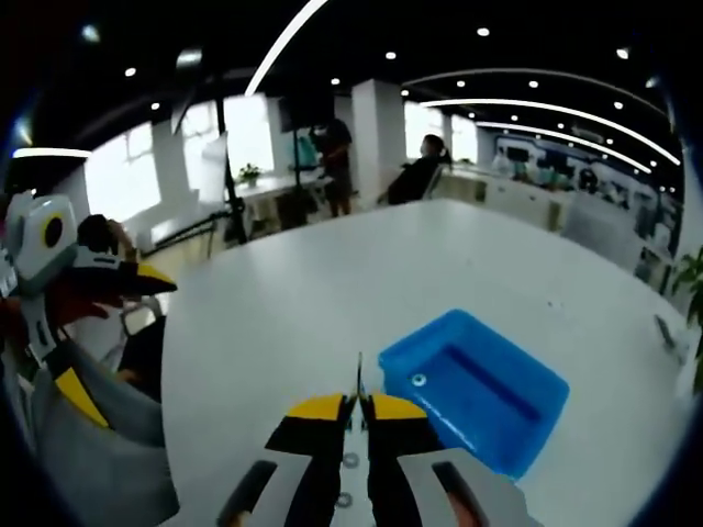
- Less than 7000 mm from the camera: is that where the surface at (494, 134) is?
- yep
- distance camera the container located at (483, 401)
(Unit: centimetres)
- 19.7 cm
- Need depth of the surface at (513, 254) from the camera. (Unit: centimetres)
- 50.5 cm
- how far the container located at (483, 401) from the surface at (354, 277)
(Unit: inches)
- 12.5 in
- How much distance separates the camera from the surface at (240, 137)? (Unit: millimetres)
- 2907 mm
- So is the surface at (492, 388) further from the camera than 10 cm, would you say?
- yep
